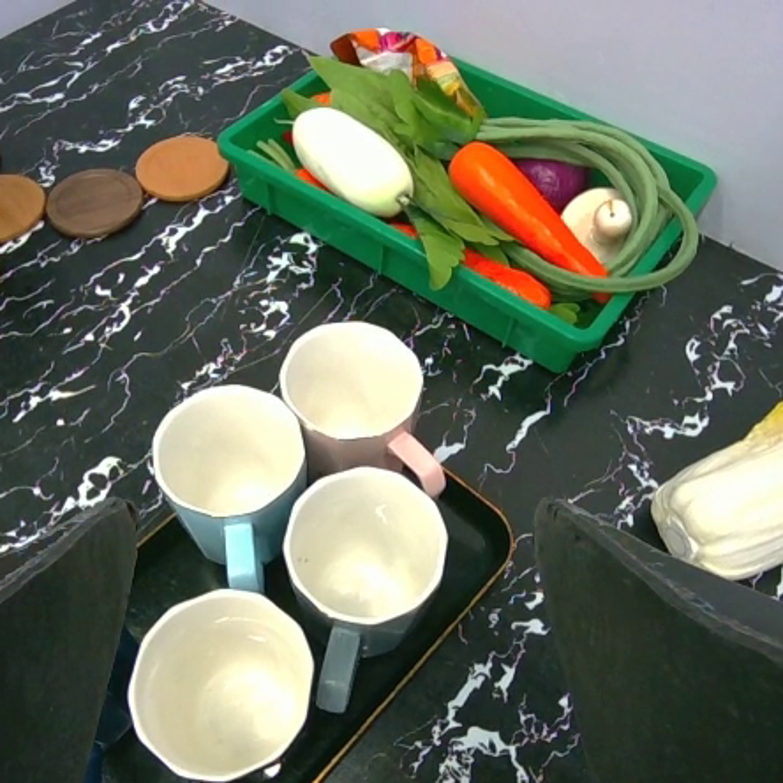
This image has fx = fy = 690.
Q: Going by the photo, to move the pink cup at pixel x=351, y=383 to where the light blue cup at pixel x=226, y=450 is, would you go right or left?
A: left
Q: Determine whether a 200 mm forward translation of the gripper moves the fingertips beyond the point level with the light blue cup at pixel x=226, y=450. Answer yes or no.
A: yes
